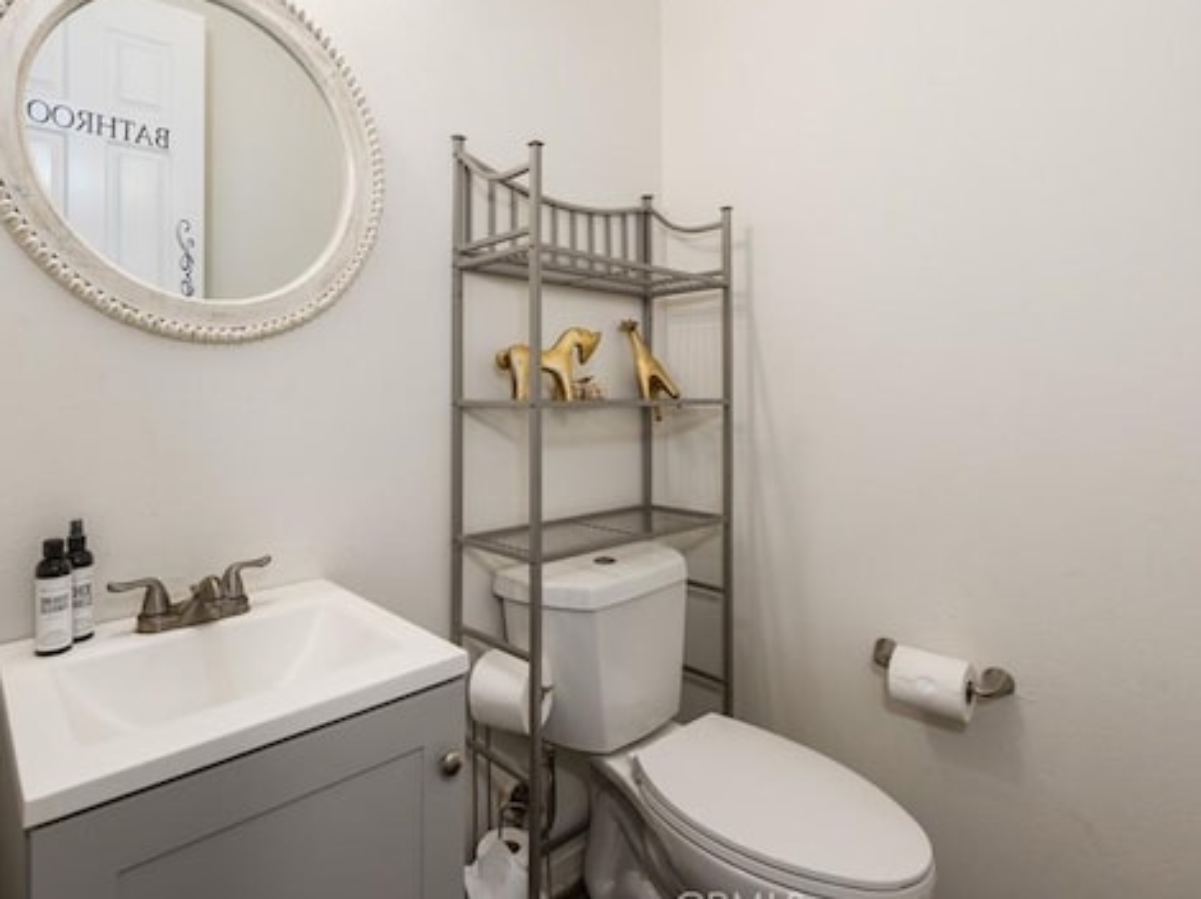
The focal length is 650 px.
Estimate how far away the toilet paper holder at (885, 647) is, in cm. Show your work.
Edge pixels: (872, 653), (1015, 692)
Actual span ~ 27.3 cm
Span in pixels = sqrt((1015 - 872)**2 + (692 - 653)**2) = 148 px
Distance from the camera = focal length * actual span / span in pixels = 650 * 27.3 / 148 = 119.9 cm
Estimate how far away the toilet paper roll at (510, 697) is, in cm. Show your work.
Edge pixels: (509, 653), (509, 733)
Actual span ~ 15.0 cm
Span in pixels = 733 - 653 = 80 px
Distance from the camera = focal length * actual span / span in pixels = 650 * 15.0 / 80 = 121.9 cm
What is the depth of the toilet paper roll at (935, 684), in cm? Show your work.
Edge pixels: (885, 676), (973, 703)
Actual span ~ 17.2 cm
Span in pixels = sqrt((973 - 885)**2 + (703 - 676)**2) = 92 px
Distance from the camera = focal length * actual span / span in pixels = 650 * 17.2 / 92 = 121.5 cm
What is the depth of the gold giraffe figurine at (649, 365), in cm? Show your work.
Edge pixels: (619, 324), (671, 412)
Actual span ~ 24.0 cm
Span in pixels = sqrt((671 - 619)**2 + (412 - 324)**2) = 102 px
Distance from the camera = focal length * actual span / span in pixels = 650 * 24.0 / 102 = 152.9 cm
